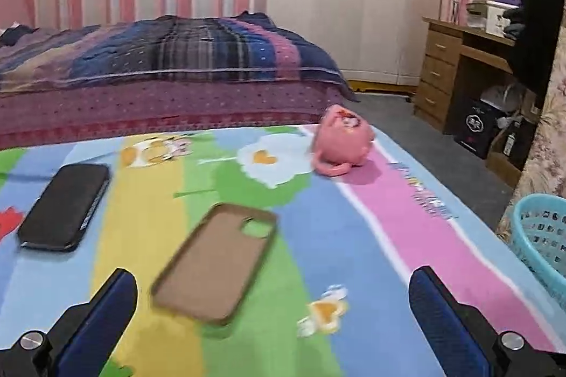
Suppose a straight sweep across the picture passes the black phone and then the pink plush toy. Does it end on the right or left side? right
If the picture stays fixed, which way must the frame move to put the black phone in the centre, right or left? left
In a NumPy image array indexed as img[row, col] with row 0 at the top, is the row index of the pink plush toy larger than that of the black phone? no
